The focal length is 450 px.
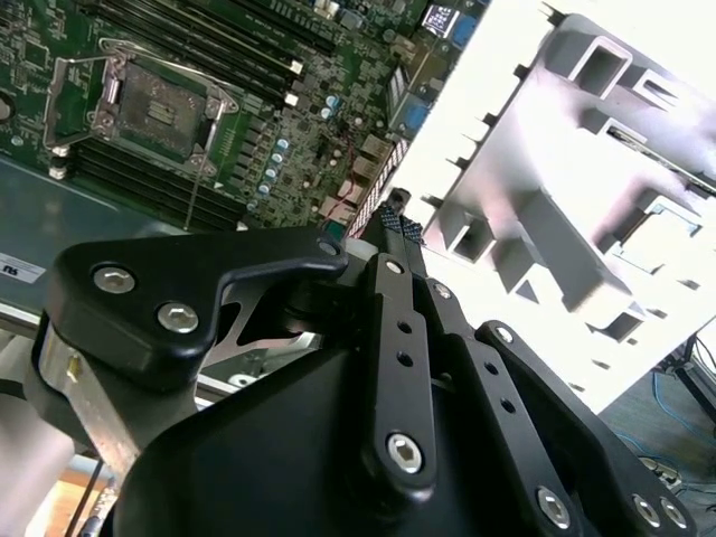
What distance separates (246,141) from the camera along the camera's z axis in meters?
0.336

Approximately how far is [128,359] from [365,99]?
29.1cm

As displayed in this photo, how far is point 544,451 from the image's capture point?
0.076 meters

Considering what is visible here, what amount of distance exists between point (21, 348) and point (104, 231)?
0.171 metres

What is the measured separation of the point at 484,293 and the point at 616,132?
0.180m

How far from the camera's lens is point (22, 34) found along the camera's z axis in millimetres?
308

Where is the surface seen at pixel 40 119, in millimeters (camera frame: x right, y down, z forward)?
(-243, -114, 338)

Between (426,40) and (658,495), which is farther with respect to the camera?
(426,40)

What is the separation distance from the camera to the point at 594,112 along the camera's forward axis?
0.331 meters

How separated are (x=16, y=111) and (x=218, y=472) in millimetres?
398

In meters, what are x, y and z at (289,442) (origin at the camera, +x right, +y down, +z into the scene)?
(-0.010, 0.026, 0.064)

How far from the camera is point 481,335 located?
115 mm

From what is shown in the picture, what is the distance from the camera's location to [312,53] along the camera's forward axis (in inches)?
12.09

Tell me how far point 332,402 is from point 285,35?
0.960ft

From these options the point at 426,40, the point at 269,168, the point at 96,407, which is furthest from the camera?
the point at 269,168

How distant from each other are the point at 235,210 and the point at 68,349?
308 millimetres

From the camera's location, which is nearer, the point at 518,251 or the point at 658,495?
the point at 658,495

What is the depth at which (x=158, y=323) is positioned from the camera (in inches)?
2.74

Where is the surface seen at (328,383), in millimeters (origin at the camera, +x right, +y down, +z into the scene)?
(-5, 21, 79)

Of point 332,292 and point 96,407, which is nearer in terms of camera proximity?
point 96,407

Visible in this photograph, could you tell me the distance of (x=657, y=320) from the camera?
1.460 ft

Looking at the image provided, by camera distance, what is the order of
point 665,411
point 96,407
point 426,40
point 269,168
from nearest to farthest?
point 96,407 < point 426,40 < point 269,168 < point 665,411

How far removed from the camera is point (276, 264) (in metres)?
0.098
